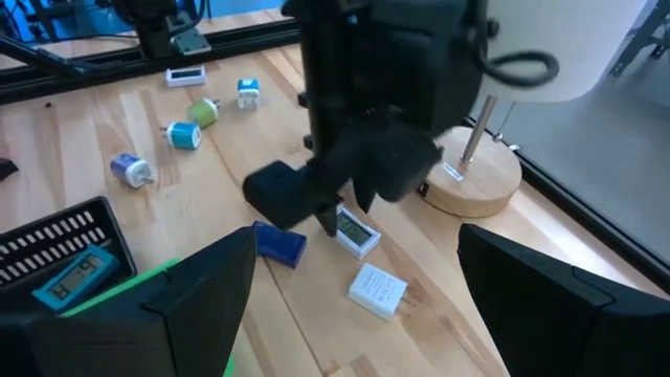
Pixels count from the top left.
Operator: If you rotated the image a full 360 degrees, which side of the white cylinder at (576, 29) would the dark blue block at (280, 244) be on, left or right?
Robot: left
Operator: If pixel size alone were used to judge real size, would that method overestimate or underestimate the dark blue block at (280, 244) relative to the white cylinder at (576, 29)?
Robot: underestimate
Operator: If the picture were rotated 90 degrees to the left, would the dark blue block at (280, 244) sit above or below the white cylinder at (576, 29)?
Robot: below
